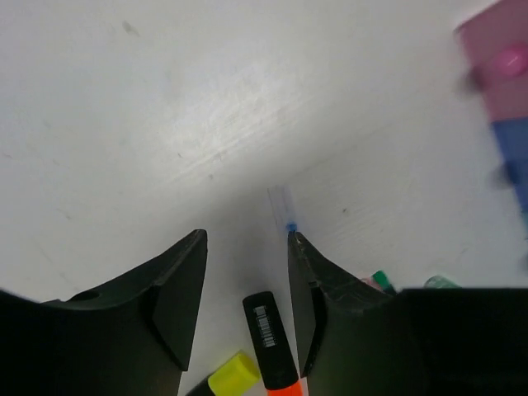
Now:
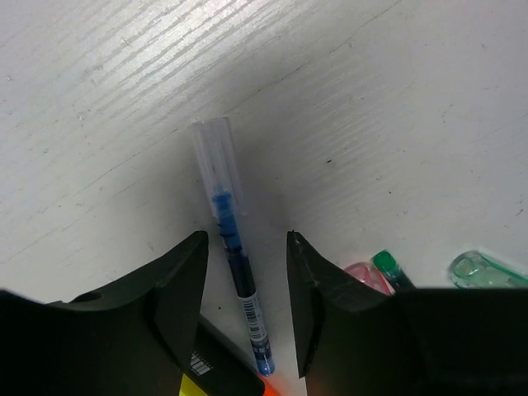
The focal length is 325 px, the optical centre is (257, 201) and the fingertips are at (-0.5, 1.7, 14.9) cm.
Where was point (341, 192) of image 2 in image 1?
[352, 229]
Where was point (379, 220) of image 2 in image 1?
[375, 249]
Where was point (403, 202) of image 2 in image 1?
[389, 238]
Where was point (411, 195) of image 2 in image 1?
[394, 234]
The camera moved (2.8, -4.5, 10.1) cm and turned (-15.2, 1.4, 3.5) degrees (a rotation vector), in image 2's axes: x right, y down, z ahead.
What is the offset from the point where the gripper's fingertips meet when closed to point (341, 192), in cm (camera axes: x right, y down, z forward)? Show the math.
Match in image 1: (352, 229)
Lens distortion: small
With the camera's turn undone = (352, 229) rotated by (15.2, -1.4, -3.5) degrees = (344, 137)
Shift in y = 137 - 192 = -55 px
Pixels from centre = 137 - 201 = -64 px
Depth = (focal length × move down - pixels from centre × move ahead) / shift = (325 × (-4.5) - (-64) × 10.1) / (-55) = (-1462.5 - (-646.4)) / (-55) = -816.1 / (-55) = 14.8 cm
Right of the camera = (x - centre x) × depth / focal length = (341 - 257) × 14.8 / 325 = 3.8 cm
Down from the camera = (y - centre y) × depth / focal length = (192 - 201) × 14.8 / 325 = -0.4 cm
From the fingertips = (right, down, depth) - fingertips = (3.8, -0.4, 14.8) - (-0.5, 1.7, 14.9) = (4.3, -2.1, -0.1) cm
Would closing now pinch that exact spot? no
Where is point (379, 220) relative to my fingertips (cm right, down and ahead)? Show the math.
Match in image 1: (375, 249)
Lens distortion: small
With the camera's turn undone = (375, 249) rotated by (15.2, -1.4, -3.5) degrees = (366, 155)
Shift in y = 155 - 220 = -65 px
Pixels from centre = 155 - 201 = -46 px
Depth = (focal length × move down - pixels from centre × move ahead) / shift = (325 × (-4.5) - (-46) × 10.1) / (-65) = (-1462.5 - (-464.6)) / (-65) = -997.9 / (-65) = 15.4 cm
Right of the camera = (x - centre x) × depth / focal length = (379 - 257) × 15.4 / 325 = 5.8 cm
Down from the camera = (y - centre y) × depth / focal length = (220 - 201) × 15.4 / 325 = 0.9 cm
From the fingertips = (right, down, depth) - fingertips = (5.8, 0.9, 15.4) - (-0.5, 1.7, 14.9) = (6.3, -0.8, 0.5) cm
Would closing now pinch that exact spot? no
